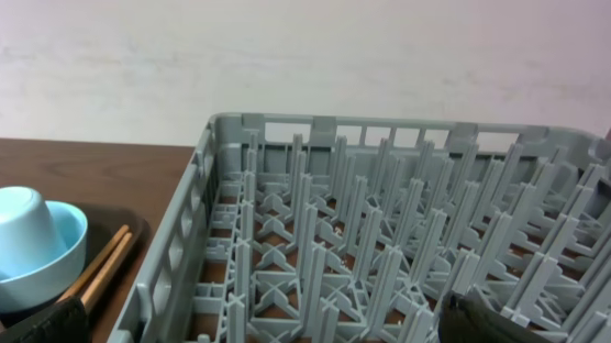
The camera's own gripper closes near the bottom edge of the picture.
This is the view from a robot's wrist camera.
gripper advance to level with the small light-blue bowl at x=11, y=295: 15 cm
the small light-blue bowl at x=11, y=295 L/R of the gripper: left
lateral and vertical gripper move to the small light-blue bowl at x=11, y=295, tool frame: 20 cm to the left and 12 cm down
